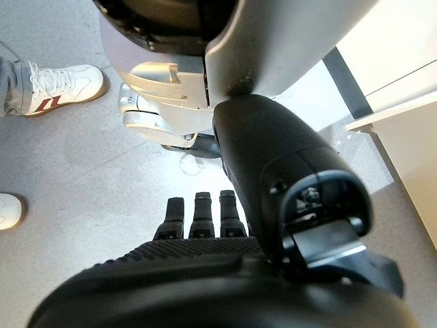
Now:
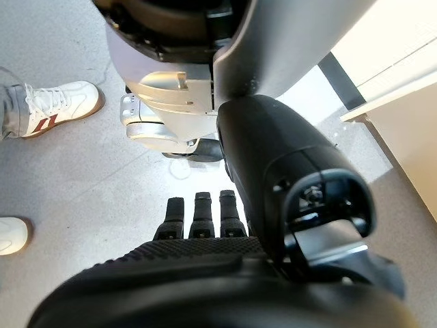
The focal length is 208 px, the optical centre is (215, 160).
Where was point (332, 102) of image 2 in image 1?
[339, 109]
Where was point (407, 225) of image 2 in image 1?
[402, 242]
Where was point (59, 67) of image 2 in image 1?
[67, 49]
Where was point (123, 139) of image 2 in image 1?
[123, 126]
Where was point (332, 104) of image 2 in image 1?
[338, 111]
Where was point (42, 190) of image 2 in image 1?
[39, 170]
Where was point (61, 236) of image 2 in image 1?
[53, 217]
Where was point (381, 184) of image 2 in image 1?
[380, 197]
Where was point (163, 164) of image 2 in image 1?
[161, 155]
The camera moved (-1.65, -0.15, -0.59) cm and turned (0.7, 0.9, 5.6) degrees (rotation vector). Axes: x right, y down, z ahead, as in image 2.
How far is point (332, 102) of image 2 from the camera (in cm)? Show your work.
Match in image 1: (339, 109)
Lens distortion: small
With the camera's turn undone = (339, 109) rotated by (-0.7, -0.9, -5.6) degrees = (329, 101)
Disparity in x = 329 - 332 = -3 px, too small to triangulate
Depth ≈ 77.6 cm
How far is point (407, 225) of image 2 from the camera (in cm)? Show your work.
Match in image 1: (402, 242)
Lens distortion: small
With the camera's turn undone = (402, 242) rotated by (-0.7, -0.9, -5.6) degrees = (404, 225)
Disparity in x = 404 - 407 = -3 px, too small to triangulate
Depth ≈ 74.9 cm
